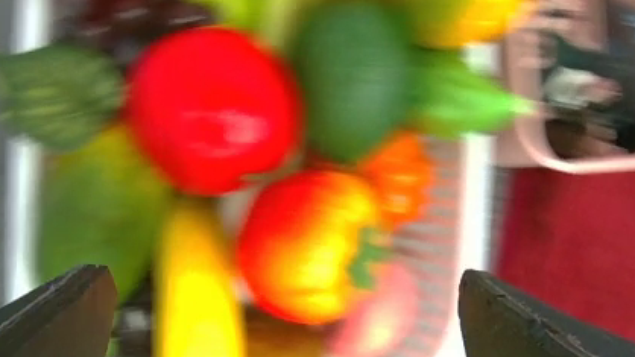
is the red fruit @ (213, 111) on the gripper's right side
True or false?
False
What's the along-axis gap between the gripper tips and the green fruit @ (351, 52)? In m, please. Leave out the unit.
0.144
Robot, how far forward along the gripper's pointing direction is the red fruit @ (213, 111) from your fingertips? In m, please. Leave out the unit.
0.109
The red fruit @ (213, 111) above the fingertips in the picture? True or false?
True
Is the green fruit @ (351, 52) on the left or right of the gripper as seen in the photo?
right
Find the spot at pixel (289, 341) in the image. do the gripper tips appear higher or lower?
Higher
